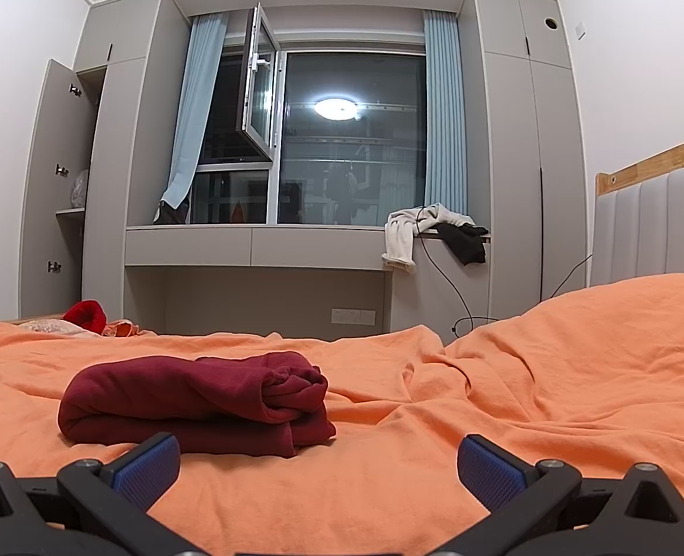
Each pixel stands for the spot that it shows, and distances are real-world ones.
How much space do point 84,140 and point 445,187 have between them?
2.255 metres

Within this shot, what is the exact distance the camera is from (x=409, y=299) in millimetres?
2028

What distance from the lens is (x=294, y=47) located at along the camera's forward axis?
9.030 feet

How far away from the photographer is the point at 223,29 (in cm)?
256.9

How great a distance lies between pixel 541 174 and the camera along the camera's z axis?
202.8cm

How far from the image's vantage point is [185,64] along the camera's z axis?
2.568 meters

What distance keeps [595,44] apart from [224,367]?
7.768 feet

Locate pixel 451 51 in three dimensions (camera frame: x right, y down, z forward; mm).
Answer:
(708, -1477, 2497)

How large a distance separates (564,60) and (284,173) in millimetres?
1924

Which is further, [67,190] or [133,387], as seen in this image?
[67,190]

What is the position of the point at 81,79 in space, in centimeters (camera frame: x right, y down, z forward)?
(-161.2, -132.5, 221.0)

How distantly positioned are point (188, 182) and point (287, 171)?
706mm

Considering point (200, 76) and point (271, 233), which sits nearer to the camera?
point (271, 233)

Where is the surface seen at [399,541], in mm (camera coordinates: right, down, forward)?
(33, 141, 204)

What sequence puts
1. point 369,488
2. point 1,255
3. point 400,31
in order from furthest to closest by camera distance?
point 400,31 > point 1,255 > point 369,488

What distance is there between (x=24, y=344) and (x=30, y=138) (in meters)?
1.886

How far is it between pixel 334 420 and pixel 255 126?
7.528 feet

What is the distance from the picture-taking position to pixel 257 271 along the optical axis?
2.610 metres

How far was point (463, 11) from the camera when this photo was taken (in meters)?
2.336

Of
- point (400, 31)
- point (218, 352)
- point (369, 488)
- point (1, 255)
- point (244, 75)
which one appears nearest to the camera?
point (369, 488)

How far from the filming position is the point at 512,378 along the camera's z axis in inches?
20.52

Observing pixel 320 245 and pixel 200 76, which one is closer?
pixel 320 245

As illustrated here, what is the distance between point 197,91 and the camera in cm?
251.9
